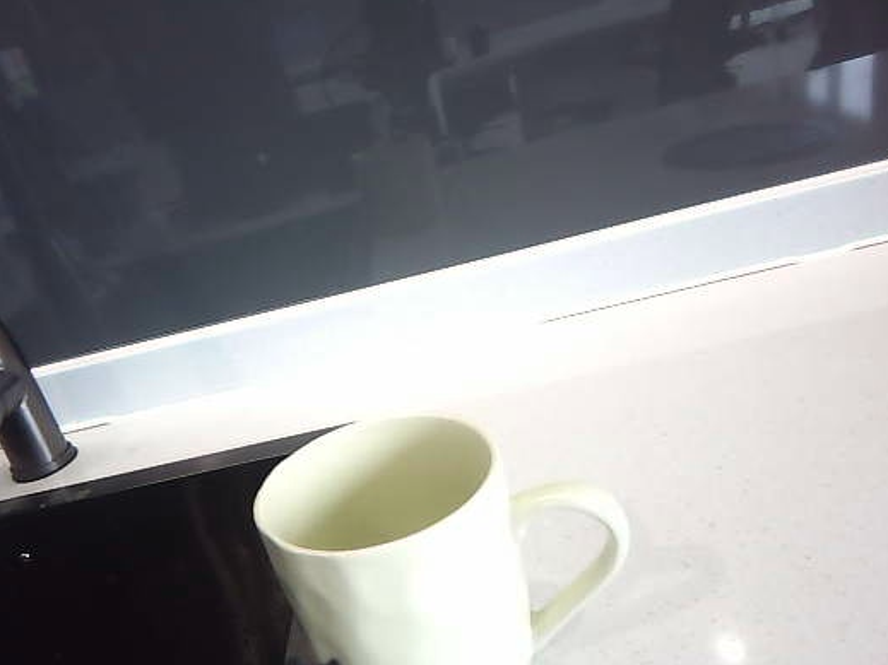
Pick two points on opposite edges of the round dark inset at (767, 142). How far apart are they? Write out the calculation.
Actual span ~ 12.2 cm
Opposite edges: (663, 155), (833, 135)
Apparent span = sqrt((833 - 663)**2 + (155 - 135)**2) = 171 px
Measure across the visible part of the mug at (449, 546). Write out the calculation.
Actual span ~ 9.5 cm
Opposite edges: (310, 640), (537, 487)
Apparent span = sqrt((537 - 310)**2 + (640 - 487)**2) = 274 px
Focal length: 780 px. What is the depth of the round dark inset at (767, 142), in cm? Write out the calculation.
Distance from the camera = focal length * actual span / apparent span = 780 * 12.2 / 171 = 55.6 cm
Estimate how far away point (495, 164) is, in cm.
57.0
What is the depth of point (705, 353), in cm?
49.3
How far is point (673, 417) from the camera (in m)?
0.43
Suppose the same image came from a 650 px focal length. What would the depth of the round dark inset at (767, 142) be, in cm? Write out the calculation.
Distance from the camera = focal length * actual span / apparent span = 650 * 12.2 / 171 = 46.4 cm
